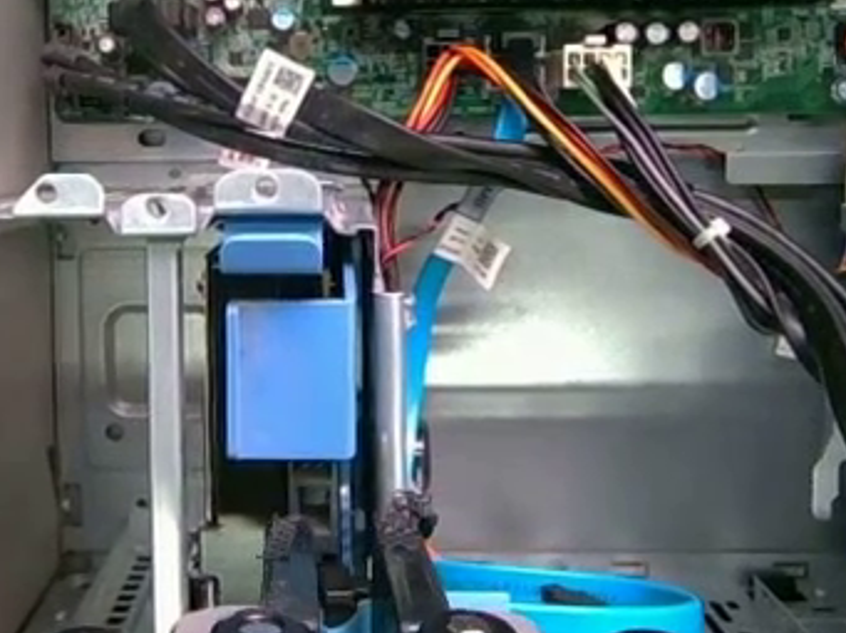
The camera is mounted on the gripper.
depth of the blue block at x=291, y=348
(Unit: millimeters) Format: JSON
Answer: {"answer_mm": 159}
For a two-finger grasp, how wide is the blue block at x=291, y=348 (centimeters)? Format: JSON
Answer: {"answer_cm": 2.1}
